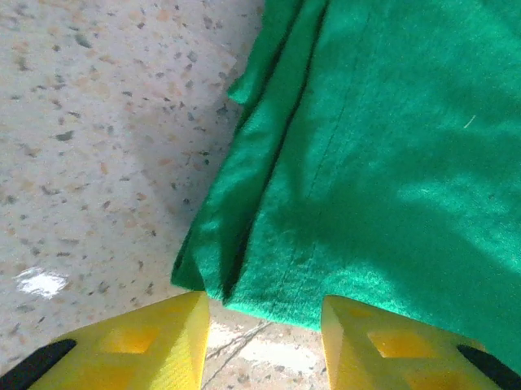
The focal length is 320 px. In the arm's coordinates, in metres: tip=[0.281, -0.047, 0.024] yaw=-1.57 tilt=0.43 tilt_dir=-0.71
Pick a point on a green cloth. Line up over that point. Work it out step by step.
Green cloth: pixel (366, 187)
Spot straight below the gripper: (263, 308)
Gap right in the picture ≈ 0.032 m
Gap up in the picture ≈ 0.036 m
Picture right, in the arm's axes = (cos(yaw), sin(yaw)) = (cos(-1.57), sin(-1.57)) = (0.001, -1.000)
Picture up, in the arm's axes = (-sin(yaw), cos(yaw)) = (1.000, 0.001)
Move = gap right × picture right + gap up × picture up = 0.032 × (0.001, -1.000) + 0.036 × (1.000, 0.001) = (0.036, -0.032) m
Goal = tip + move = (0.281, -0.047) + (0.036, -0.032) = (0.317, -0.079) m
Distance to move = √(0.036² + (-0.032)²) = 0.048 m
Lined up before the move (within 0.02 m)? 0.048 ≥ 0.02, so no
